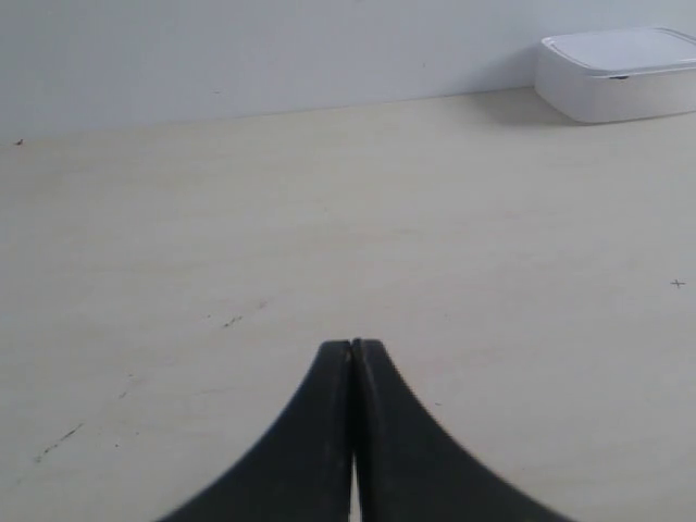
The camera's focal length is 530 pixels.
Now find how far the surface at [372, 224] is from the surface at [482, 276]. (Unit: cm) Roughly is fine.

11cm

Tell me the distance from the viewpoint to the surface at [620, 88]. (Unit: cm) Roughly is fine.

58cm

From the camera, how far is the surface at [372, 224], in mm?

461mm

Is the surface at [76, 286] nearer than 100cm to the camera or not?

Yes

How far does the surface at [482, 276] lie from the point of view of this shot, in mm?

399mm

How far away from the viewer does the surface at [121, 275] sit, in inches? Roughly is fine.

16in

